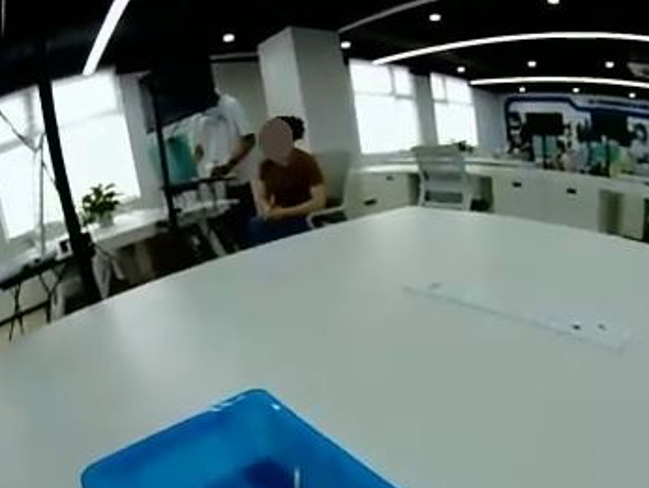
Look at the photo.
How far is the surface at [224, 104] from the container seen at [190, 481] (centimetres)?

264.0 centimetres

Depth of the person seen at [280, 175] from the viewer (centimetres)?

231.8 centimetres

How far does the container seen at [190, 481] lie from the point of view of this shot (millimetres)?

194 millimetres

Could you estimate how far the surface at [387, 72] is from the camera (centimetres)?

568.9 centimetres

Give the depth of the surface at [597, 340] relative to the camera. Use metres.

0.331 metres

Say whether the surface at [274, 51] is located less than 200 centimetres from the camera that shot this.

no

